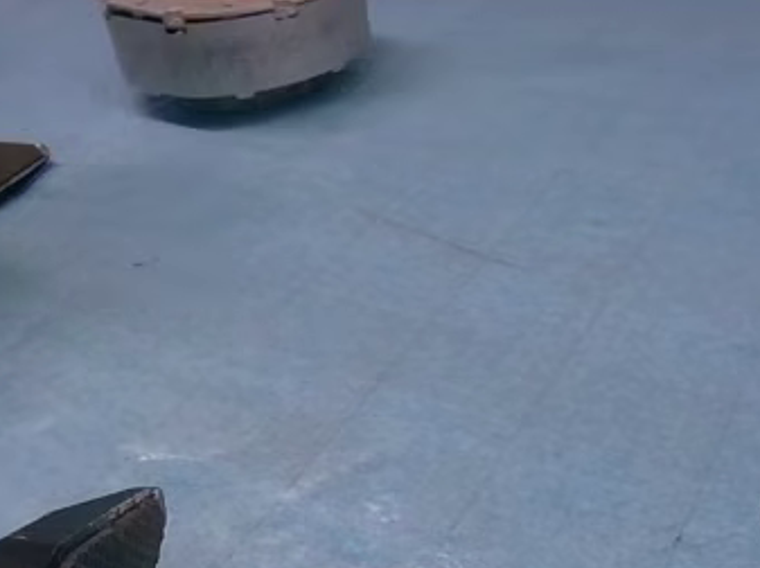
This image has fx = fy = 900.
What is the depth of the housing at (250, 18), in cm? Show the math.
Physical span ≈ 9.1 cm
Endpoints: (110, 33), (365, 7)
Apparent span = √((365 − 110)² + (33 − 7)²) = 256 px
Distance = focal length × physical span ÷ apparent span = 900 × 9.1 ÷ 256 = 32.0 cm
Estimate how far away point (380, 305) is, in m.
0.238
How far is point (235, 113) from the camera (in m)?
0.328
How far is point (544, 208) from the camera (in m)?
0.262
